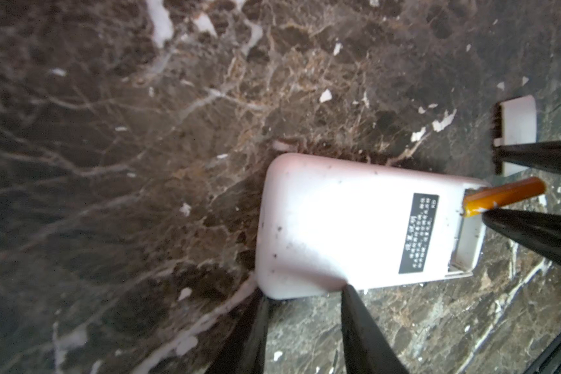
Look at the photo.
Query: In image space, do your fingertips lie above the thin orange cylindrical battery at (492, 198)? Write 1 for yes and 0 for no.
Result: 0
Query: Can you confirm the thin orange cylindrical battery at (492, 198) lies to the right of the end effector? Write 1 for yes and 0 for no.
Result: 1
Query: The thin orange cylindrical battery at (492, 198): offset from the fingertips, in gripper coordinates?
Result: right 10.2 cm, up 2.4 cm, forward 3.5 cm
